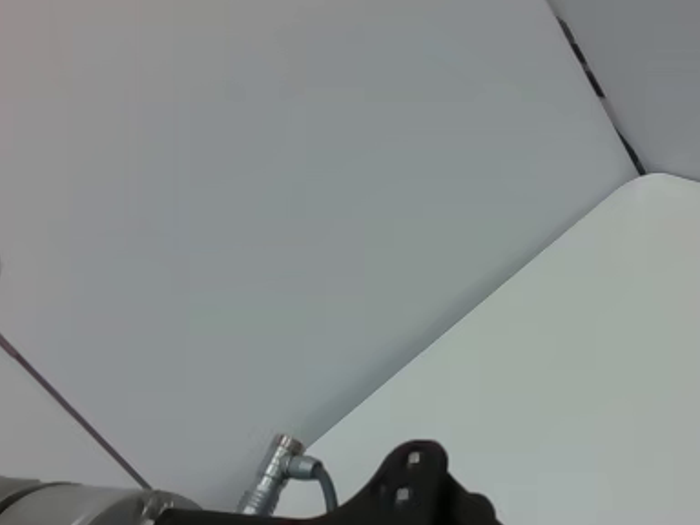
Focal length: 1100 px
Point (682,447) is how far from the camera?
approximately 53.2 centimetres

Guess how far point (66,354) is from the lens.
approximately 69.7 centimetres

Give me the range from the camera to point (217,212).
approximately 70.5 centimetres

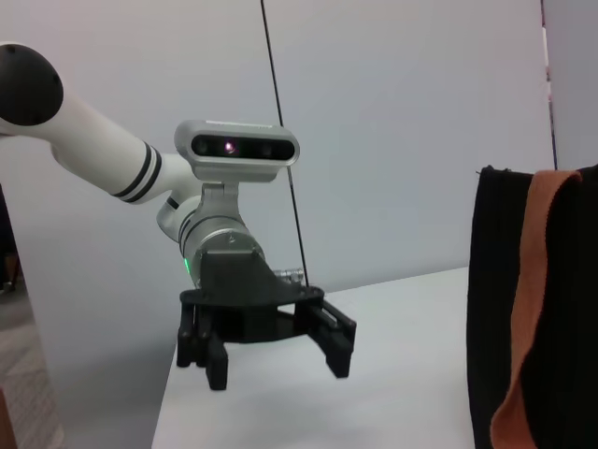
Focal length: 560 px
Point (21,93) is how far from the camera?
approximately 41.4 centimetres

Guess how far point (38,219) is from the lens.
approximately 79.8 centimetres

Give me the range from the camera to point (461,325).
approximately 63.8 centimetres

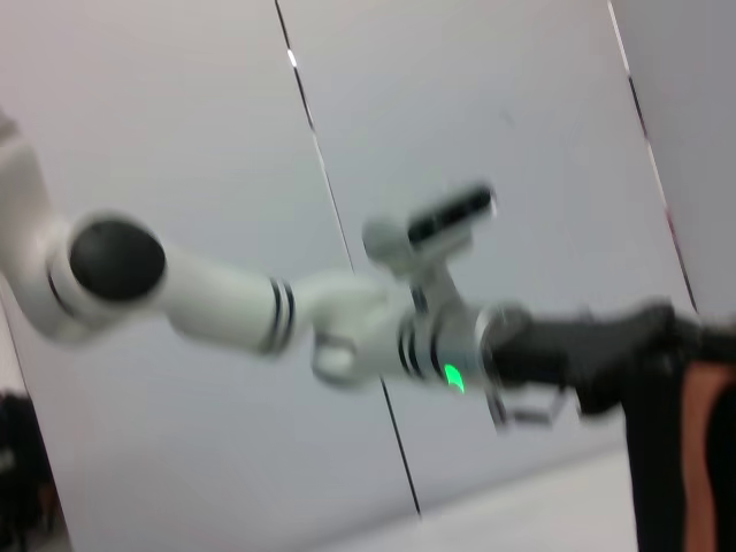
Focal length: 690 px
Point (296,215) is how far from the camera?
approximately 84.0 centimetres

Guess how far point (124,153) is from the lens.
approximately 82.1 centimetres

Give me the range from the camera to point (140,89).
approximately 82.4 centimetres

